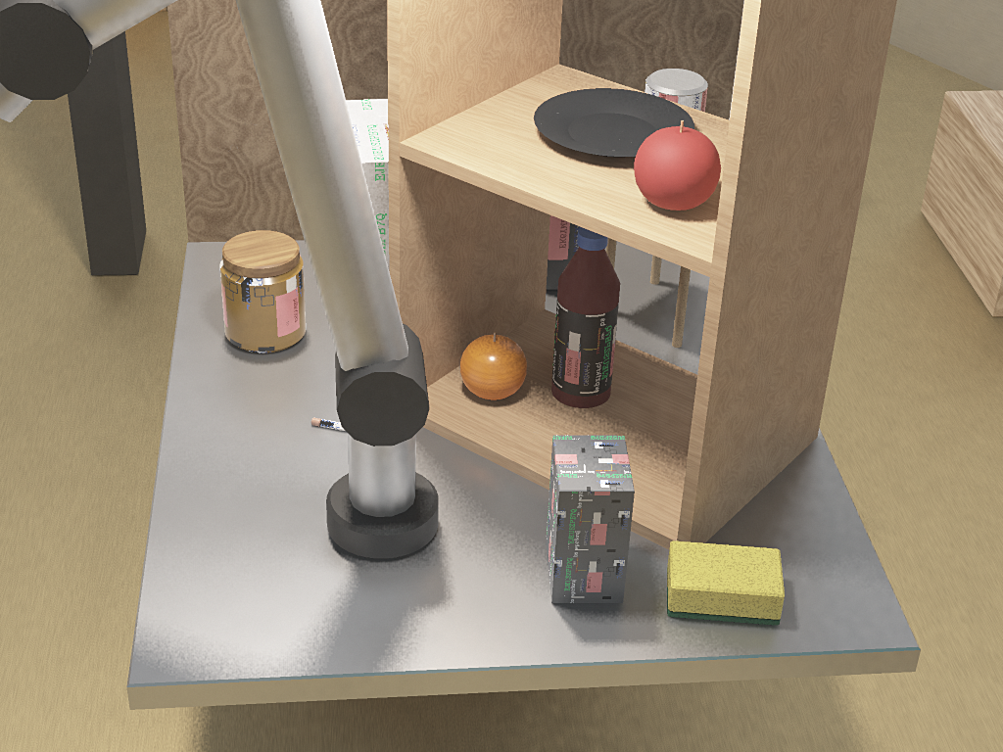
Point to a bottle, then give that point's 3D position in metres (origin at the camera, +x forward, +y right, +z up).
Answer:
[586, 325], at (1.554, 0.084, 0.050)

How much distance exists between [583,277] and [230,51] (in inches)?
24.07

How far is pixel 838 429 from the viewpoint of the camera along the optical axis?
2.656 m

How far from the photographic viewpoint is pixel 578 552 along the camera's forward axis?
4.431 feet

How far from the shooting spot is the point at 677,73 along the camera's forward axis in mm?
1678

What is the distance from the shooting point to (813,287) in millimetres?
1438

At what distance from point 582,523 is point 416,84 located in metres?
0.429

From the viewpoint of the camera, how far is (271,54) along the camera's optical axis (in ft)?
3.820

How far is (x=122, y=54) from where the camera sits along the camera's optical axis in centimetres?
286.3

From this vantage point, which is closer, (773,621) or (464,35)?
(773,621)

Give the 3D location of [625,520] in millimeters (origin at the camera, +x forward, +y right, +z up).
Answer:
(1332, 106, -123)

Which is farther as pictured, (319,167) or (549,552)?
(549,552)

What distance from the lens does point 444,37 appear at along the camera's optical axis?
4.704 ft

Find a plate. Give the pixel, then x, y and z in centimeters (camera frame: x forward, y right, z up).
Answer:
[606,119], at (148.6, 10.0, 24.4)

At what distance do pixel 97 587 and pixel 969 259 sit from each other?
5.890ft

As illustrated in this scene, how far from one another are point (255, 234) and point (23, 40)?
0.538 m

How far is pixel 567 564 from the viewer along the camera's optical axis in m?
1.358

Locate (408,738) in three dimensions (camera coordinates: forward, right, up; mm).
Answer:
(2044, -121, -475)
